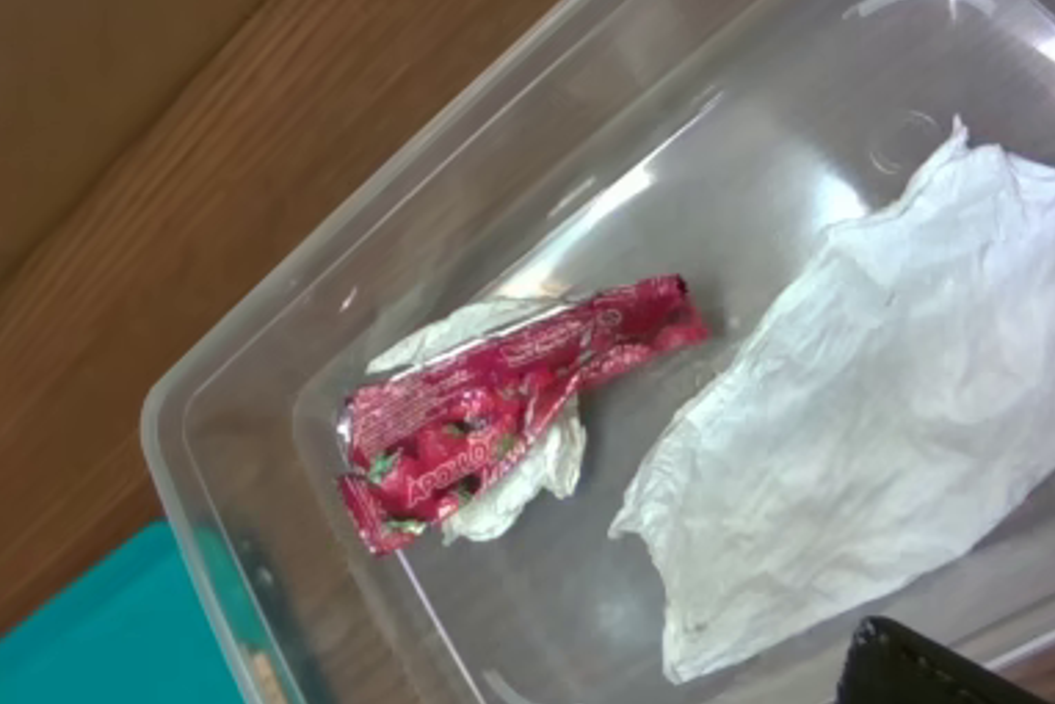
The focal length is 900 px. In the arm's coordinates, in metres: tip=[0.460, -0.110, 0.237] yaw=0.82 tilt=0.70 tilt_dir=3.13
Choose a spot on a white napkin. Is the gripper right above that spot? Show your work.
White napkin: at (976, 316)
Where the gripper would land: (753, 488)
Gap right in the picture ≈ 0.063 m
Gap up in the picture ≈ 0.053 m
Picture right, in the arm's axes = (cos(yaw), sin(yaw)) = (cos(0.82), sin(0.82)) = (0.682, 0.731)
Picture up, in the arm's axes = (-sin(yaw), cos(yaw)) = (-0.731, 0.682)
Move = gap right * picture right + gap up * picture up = 0.063 * (0.682, 0.731) + 0.053 * (-0.731, 0.682) = (0.004, 0.082) m
New position = tip + move = (0.460, -0.110) + (0.004, 0.082) = (0.464, -0.028) m
Distance to move = sqrt(0.004^2 + 0.082^2) = 0.082 m
Lined up (within 0.02 m)? 0.082 >= 0.02, so no
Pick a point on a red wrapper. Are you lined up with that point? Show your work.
Red wrapper: at (448, 423)
Where the gripper would land: (753, 488)
Gap right in the picture ≈ -0.097 m
Gap up in the picture ≈ 0.020 m
Picture right, in the arm's axes = (cos(yaw), sin(yaw)) = (cos(0.82), sin(0.82)) = (0.682, 0.731)
Picture up, in the arm's axes = (-sin(yaw), cos(yaw)) = (-0.731, 0.682)
Move = gap right * picture right + gap up * picture up = -0.097 * (0.682, 0.731) + 0.020 * (-0.731, 0.682) = (-0.081, -0.057) m
New position = tip + move = (0.460, -0.110) + (-0.081, -0.057) = (0.379, -0.167) m
Distance to move = sqrt((-0.081)^2 + (-0.057)^2) = 0.099 m
Lined up (within 0.02 m)? 0.099 >= 0.02, so no
